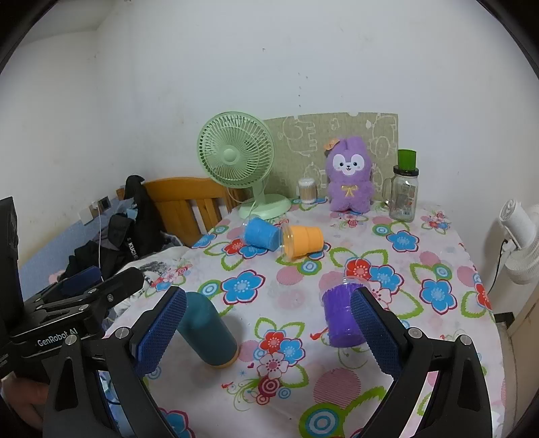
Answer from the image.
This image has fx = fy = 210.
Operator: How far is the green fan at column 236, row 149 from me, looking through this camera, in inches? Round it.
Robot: 19 inches
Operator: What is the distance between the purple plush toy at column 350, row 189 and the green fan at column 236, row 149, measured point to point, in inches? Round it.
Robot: 13 inches
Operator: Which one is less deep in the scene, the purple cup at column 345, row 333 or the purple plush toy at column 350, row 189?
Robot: The purple cup
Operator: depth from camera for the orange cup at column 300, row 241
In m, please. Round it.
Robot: 0.40 metres
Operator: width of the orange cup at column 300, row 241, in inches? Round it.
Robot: 2 inches
